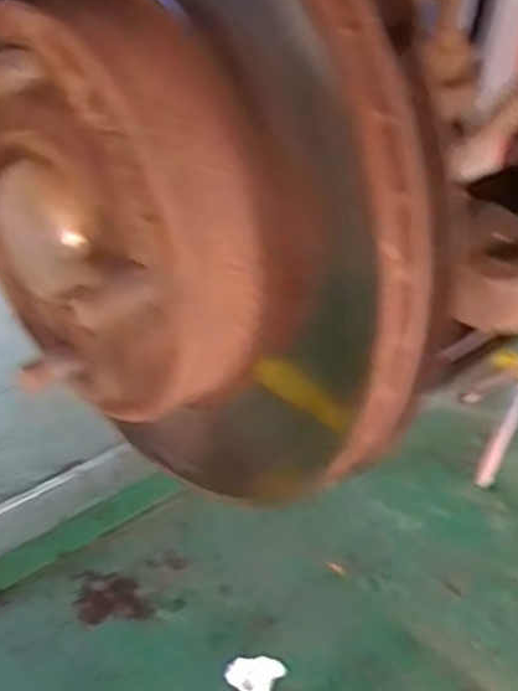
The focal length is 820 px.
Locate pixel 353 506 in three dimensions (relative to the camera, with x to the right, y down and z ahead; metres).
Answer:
(0.236, 0.403, 2.014)

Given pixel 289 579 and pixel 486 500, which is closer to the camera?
pixel 289 579

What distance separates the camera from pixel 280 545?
1987mm

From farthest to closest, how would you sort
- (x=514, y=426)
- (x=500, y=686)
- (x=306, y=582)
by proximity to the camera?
(x=514, y=426) → (x=306, y=582) → (x=500, y=686)

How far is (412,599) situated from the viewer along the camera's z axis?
1.902 m

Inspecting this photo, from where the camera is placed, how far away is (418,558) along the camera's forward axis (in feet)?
6.466

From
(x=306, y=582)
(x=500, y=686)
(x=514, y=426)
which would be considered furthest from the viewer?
(x=514, y=426)

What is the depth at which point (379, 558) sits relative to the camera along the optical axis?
77.19 inches

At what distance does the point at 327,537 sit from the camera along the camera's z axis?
1983 mm

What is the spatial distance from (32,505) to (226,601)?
0.550 m

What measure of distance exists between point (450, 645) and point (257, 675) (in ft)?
1.439

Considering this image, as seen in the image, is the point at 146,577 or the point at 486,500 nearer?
the point at 146,577

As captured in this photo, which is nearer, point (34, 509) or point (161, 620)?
point (161, 620)

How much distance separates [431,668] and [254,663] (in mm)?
391

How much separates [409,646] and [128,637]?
0.632 metres

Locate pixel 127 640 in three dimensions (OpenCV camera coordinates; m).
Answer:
(-0.294, 0.658, 1.771)

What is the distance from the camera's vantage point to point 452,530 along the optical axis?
204.8 centimetres

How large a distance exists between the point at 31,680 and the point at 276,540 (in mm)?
656

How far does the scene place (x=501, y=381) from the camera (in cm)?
247.7

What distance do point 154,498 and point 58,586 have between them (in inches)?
13.13

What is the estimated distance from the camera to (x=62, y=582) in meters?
1.867

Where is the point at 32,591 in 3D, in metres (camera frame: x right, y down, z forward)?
(-0.521, 0.566, 1.835)

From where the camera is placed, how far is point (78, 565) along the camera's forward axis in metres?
1.923
